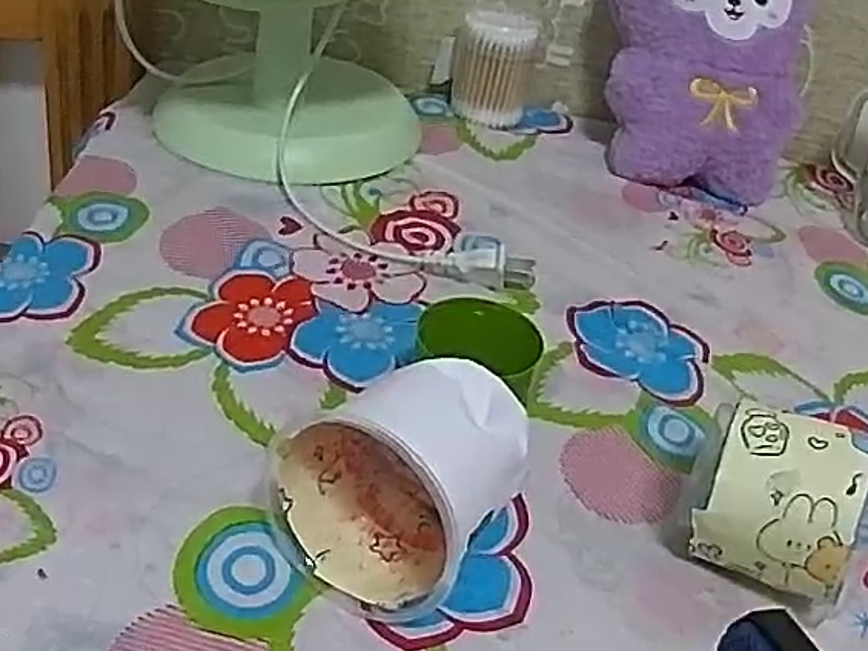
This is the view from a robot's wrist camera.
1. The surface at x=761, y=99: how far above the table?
7.6 centimeters.
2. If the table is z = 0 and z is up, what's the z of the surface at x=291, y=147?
1.7 centimeters.
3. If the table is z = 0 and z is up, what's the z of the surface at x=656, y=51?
8.7 centimeters.
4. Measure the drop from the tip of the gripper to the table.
16.1 centimeters.
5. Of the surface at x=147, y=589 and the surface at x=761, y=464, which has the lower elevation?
The surface at x=147, y=589.
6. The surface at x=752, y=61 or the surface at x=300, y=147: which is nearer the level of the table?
The surface at x=300, y=147.
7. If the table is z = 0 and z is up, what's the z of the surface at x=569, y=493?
0.0 centimeters.
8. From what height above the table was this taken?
26.7 centimeters.
